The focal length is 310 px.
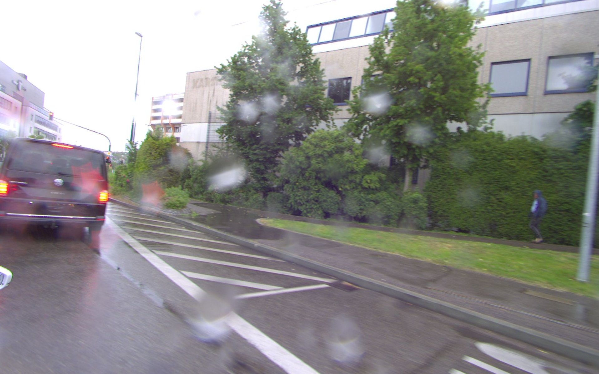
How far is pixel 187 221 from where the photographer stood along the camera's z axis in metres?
10.8

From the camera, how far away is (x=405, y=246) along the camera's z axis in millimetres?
9634

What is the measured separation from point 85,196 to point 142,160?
928cm

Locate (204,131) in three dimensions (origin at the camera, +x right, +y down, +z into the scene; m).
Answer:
(-8.57, -5.49, 27.30)

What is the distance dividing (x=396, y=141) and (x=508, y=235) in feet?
18.8

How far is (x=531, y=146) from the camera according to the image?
38.8 feet

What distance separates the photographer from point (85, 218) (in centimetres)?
639

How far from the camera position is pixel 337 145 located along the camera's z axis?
14.5 metres

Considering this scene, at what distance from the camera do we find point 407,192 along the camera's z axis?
14.7m

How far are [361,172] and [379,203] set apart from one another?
172 cm

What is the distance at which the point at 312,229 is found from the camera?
39.3ft

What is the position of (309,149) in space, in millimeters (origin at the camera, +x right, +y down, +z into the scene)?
(456, -2225, 15495)

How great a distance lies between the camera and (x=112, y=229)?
326 inches

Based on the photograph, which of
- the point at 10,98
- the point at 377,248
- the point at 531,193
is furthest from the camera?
the point at 10,98

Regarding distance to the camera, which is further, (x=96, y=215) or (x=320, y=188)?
(x=320, y=188)

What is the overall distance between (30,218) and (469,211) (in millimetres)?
13705

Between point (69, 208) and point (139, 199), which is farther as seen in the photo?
point (139, 199)

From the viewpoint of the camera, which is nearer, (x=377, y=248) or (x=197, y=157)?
(x=377, y=248)

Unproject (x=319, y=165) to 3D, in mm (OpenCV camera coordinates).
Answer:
(928, -1446, 15403)

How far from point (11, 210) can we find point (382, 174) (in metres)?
13.2

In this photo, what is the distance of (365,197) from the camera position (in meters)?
14.7

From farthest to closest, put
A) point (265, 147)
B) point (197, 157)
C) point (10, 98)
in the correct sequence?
point (10, 98), point (197, 157), point (265, 147)

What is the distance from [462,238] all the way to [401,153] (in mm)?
4849
